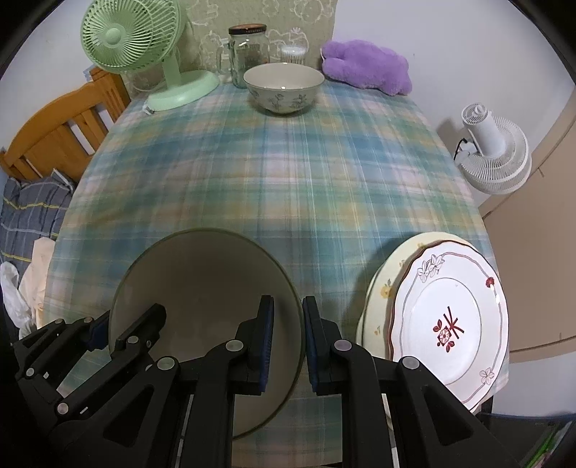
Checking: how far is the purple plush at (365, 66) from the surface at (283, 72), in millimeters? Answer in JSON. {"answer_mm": 205}
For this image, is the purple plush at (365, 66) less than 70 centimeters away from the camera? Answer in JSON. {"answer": true}
